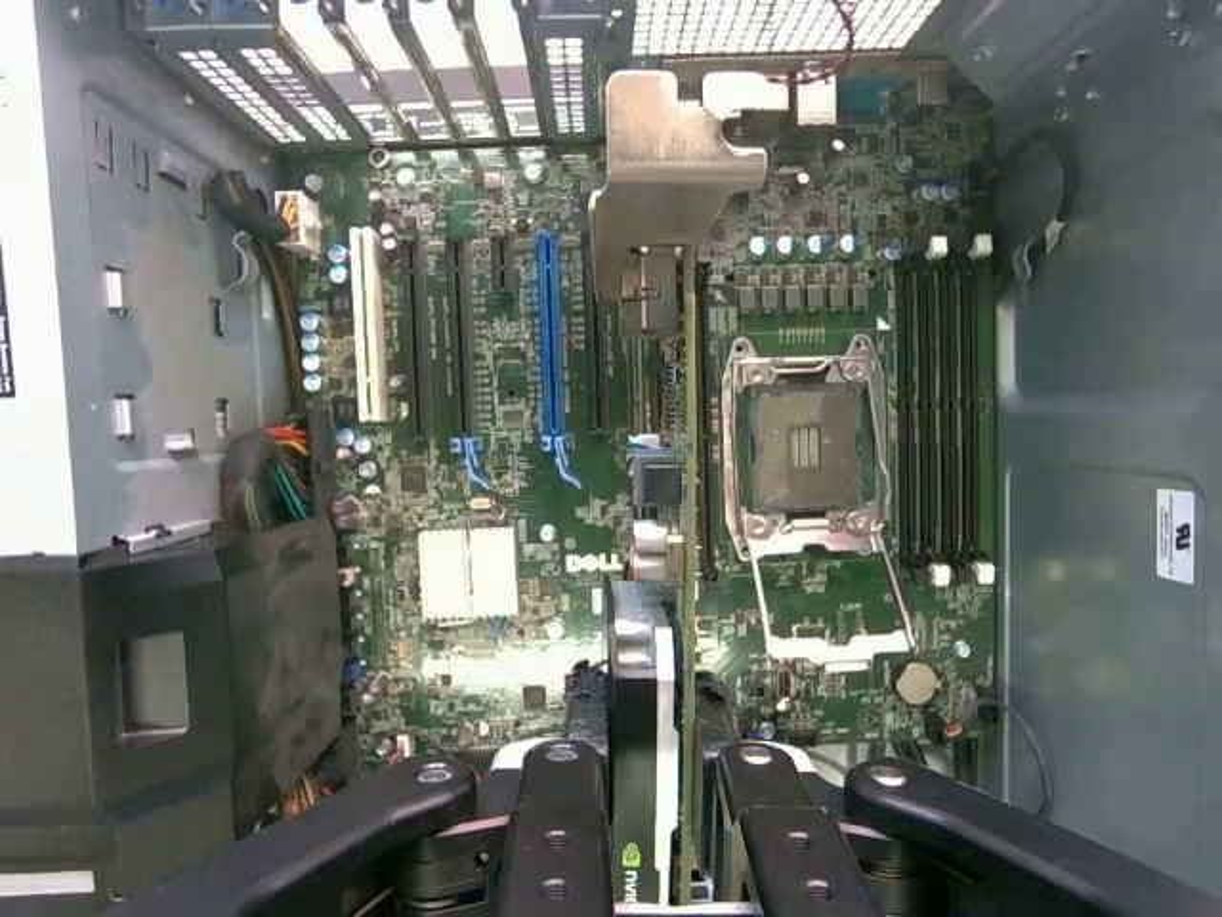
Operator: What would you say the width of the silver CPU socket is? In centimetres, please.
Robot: 8
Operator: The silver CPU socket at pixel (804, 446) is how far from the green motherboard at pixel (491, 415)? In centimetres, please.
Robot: 15
